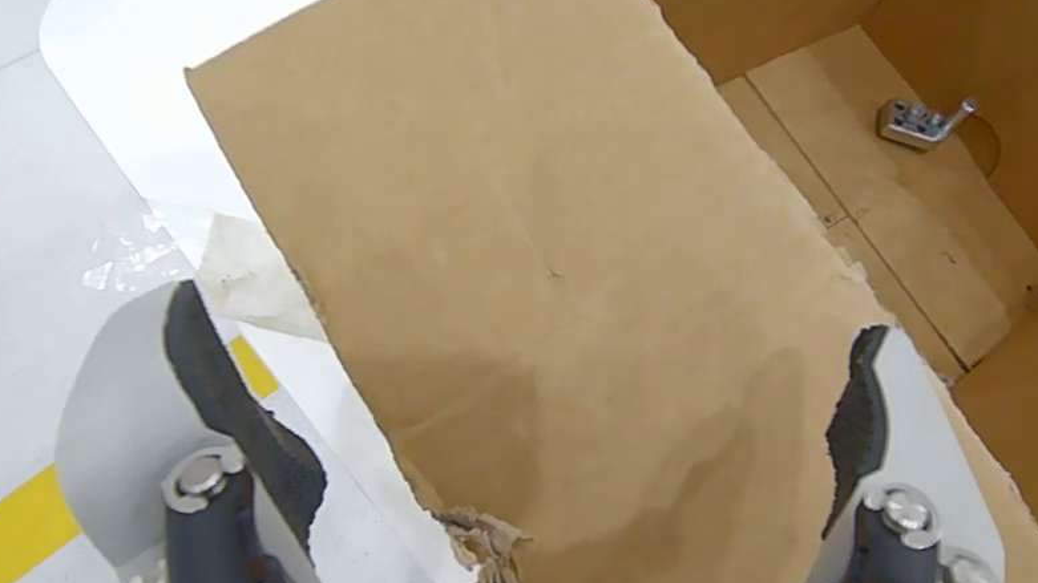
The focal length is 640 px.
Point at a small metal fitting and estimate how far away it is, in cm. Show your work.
Location: (923, 118)
Opposite edges: (876, 125), (961, 125)
Size in pixels = 961 - 876 = 85 px
Actual size ~ 5.4 cm
Depth = focal length * actual size / size in pixels = 640 * 5.4 / 85 = 40.7 cm
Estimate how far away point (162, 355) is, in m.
0.087
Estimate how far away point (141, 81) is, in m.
0.307
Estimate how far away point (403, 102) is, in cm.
16.3
